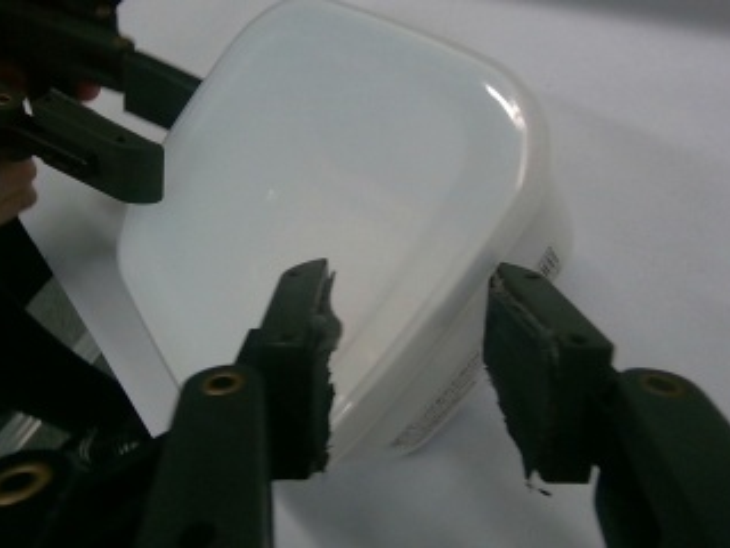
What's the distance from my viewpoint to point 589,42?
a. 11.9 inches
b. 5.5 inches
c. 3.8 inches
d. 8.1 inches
d

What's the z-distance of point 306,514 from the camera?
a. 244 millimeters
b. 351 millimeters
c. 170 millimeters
c

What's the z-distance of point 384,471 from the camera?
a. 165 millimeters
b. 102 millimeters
a

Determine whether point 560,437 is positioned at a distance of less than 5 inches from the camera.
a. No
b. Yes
b

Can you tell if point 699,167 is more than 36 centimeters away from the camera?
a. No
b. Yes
a

